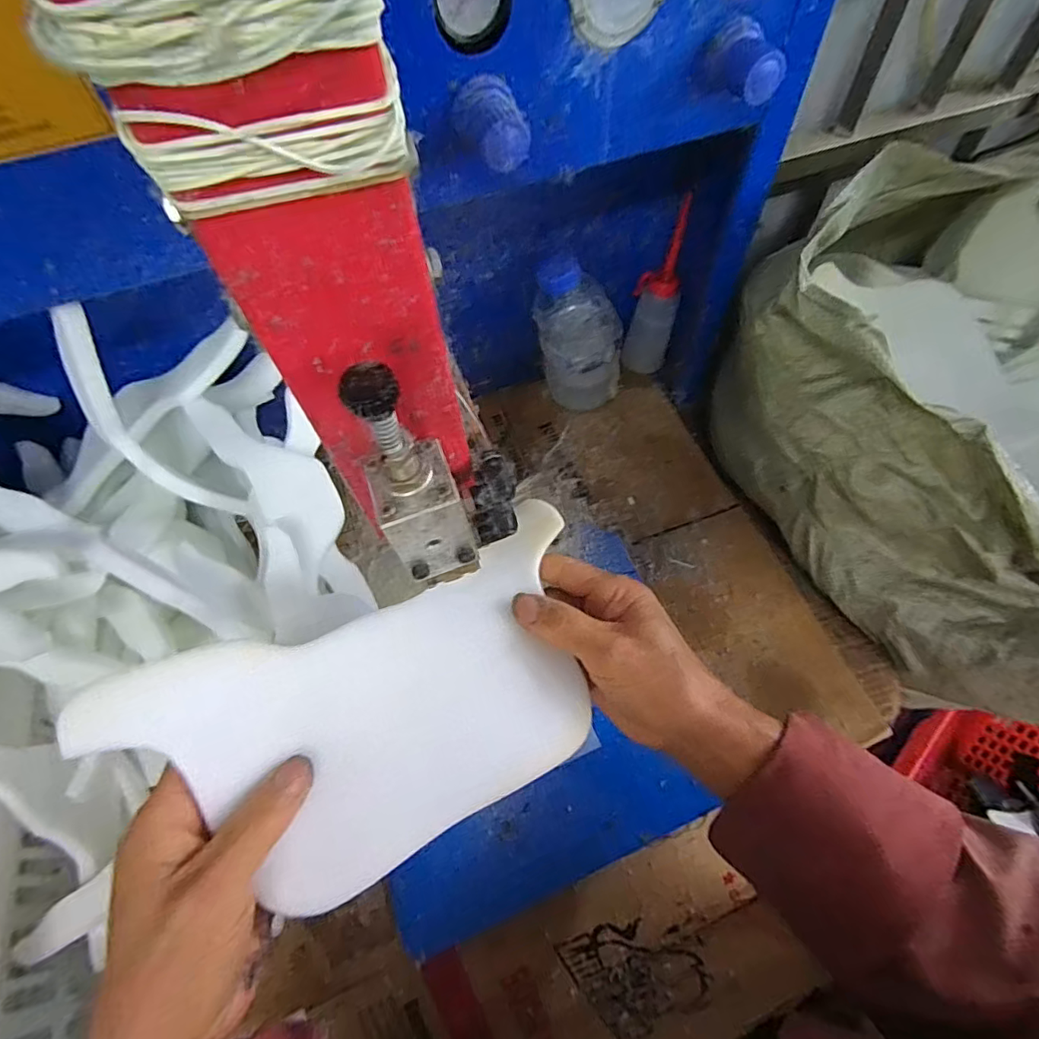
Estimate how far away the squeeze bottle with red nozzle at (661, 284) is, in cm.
60.3
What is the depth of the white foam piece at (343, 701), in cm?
28.0
